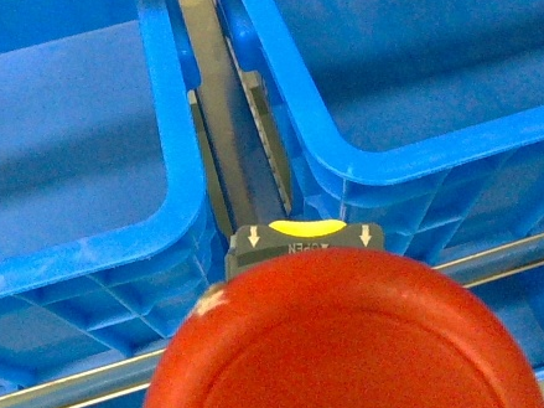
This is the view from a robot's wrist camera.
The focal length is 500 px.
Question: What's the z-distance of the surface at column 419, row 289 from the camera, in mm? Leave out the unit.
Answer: 70

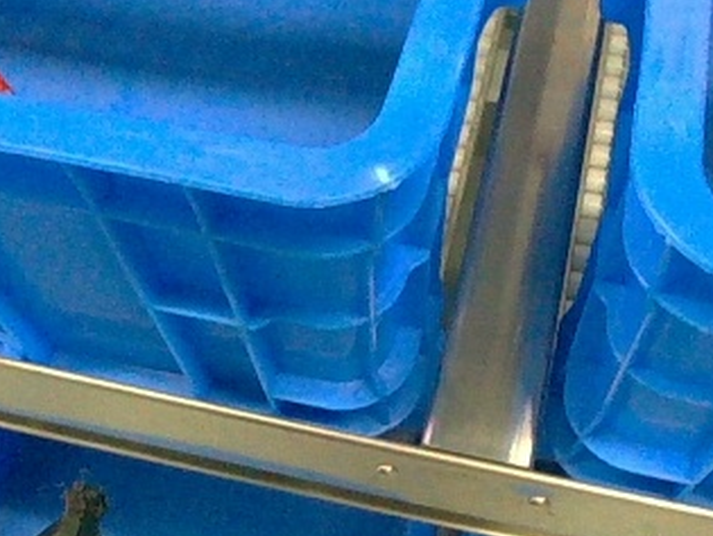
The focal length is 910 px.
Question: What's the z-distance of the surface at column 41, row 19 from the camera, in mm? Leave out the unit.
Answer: 458

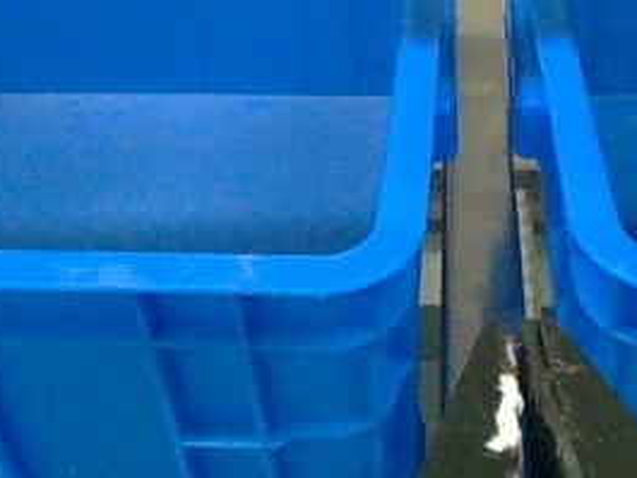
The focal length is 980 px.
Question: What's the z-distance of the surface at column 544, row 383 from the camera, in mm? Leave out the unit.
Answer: 86

